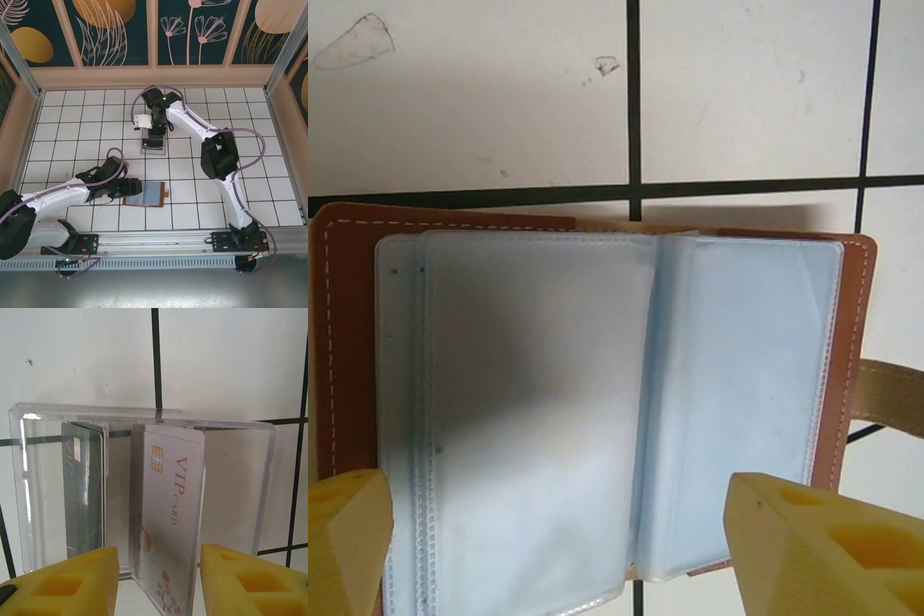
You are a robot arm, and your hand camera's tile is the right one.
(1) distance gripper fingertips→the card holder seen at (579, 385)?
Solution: I'd put it at 2.4 cm.
